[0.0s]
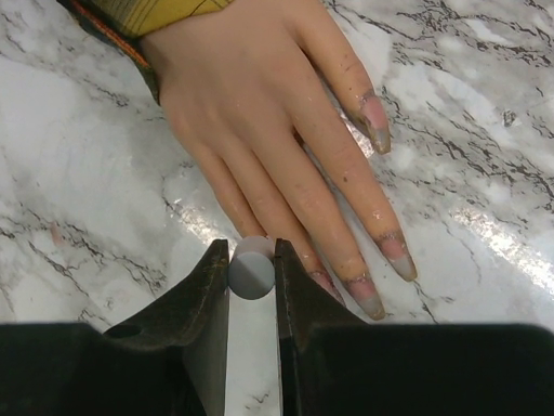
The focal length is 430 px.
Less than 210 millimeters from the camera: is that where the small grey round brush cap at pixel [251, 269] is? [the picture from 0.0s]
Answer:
yes
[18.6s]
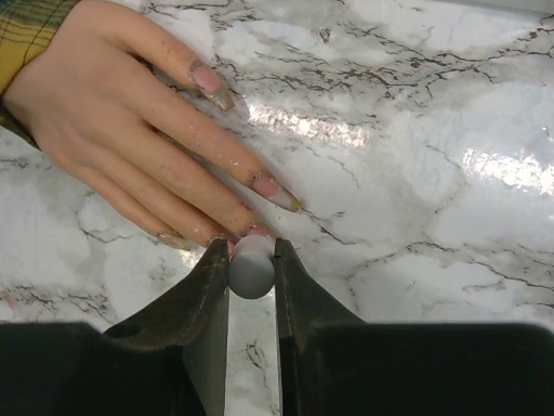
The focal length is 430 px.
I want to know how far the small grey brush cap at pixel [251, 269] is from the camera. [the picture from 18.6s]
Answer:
134 millimeters
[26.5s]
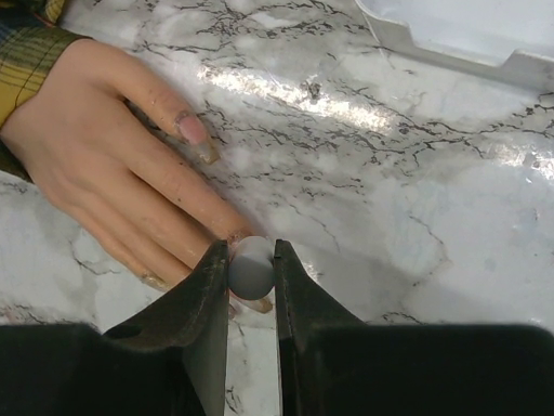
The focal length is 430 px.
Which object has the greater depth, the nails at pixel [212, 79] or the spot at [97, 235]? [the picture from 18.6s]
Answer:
the spot at [97, 235]
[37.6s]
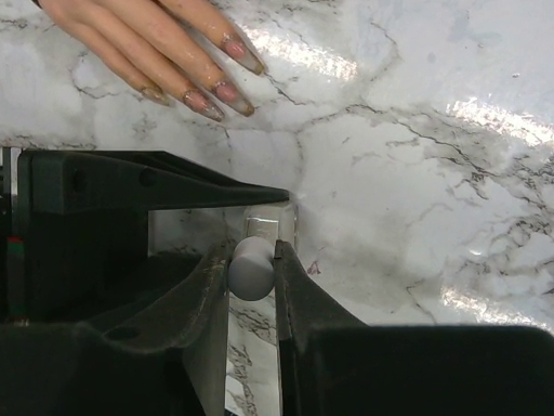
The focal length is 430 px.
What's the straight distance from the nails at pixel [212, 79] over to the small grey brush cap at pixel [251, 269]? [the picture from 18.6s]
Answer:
97 millimeters
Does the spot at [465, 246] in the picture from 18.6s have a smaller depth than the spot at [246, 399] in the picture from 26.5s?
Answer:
yes
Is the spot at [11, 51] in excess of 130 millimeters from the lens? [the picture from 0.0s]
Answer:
yes
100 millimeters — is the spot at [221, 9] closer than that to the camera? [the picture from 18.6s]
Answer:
no
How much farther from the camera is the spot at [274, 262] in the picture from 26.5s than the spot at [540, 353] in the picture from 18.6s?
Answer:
93 millimeters
